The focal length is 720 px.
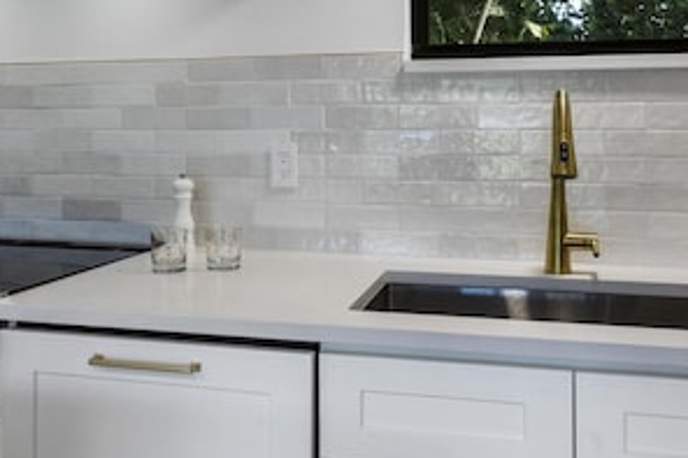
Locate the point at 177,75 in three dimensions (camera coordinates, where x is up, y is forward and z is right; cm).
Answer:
(45, 206, -48)

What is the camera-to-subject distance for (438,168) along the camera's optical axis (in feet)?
6.23

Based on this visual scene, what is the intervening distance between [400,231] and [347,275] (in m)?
0.29

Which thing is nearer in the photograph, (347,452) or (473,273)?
(347,452)

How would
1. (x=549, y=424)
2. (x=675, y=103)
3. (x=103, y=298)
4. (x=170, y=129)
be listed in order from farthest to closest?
(x=170, y=129) → (x=675, y=103) → (x=103, y=298) → (x=549, y=424)

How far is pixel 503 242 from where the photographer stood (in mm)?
1874

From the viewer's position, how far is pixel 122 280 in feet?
5.46

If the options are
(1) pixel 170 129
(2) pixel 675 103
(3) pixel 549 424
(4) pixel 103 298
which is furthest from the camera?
(1) pixel 170 129

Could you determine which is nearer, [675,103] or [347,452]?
[347,452]

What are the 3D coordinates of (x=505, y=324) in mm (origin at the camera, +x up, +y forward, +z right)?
(-163, 1286, 284)

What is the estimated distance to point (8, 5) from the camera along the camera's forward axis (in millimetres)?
2179

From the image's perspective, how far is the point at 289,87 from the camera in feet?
6.48

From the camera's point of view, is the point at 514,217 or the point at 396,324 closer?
the point at 396,324

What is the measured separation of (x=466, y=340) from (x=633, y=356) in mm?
264

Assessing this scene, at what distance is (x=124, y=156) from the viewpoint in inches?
83.7

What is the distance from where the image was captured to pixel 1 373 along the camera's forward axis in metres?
1.47

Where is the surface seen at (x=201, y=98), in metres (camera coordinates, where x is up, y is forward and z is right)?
(0.38, 2.05, -0.41)

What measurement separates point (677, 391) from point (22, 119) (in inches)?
75.6

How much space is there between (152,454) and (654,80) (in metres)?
1.40

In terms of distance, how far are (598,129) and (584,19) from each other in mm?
311

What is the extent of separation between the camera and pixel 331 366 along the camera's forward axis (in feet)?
4.31

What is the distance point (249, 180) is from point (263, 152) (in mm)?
89

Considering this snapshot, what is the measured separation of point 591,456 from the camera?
122cm
